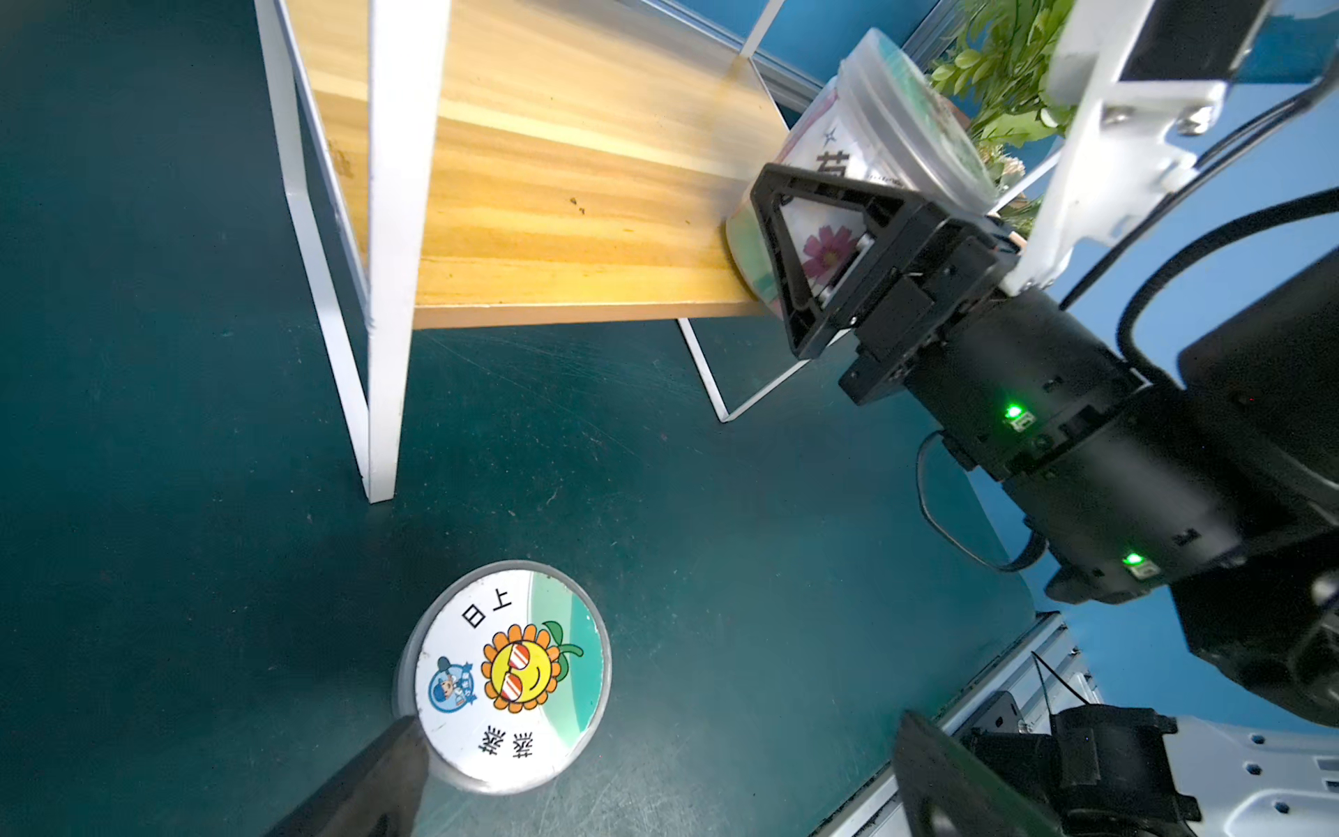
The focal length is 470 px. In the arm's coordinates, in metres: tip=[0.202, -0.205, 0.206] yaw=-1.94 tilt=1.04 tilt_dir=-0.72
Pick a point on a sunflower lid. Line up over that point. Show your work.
Sunflower lid: at (504, 664)
Where the gripper would land: (518, 708)
Error right in the image ≈ -0.008 m
Error up in the image ≈ 0.014 m
Image right, in the arm's axes = (cos(yaw), sin(yaw)) = (cos(-1.94), sin(-1.94)) = (-0.361, -0.933)
Image up, in the arm's axes = (-sin(yaw), cos(yaw)) = (0.933, -0.361)
Move = error right × image right + error up × image up = -0.008 × (-0.361, -0.933) + 0.014 × (0.933, -0.361) = (0.016, 0.002) m
Goal = tip + move = (0.202, -0.205) + (0.016, 0.002) = (0.218, -0.203) m
Distance to move = √(0.016² + 0.002²) = 0.016 m
Lined up to begin with (within 0.02 m)? 0.016 < 0.02, so yes
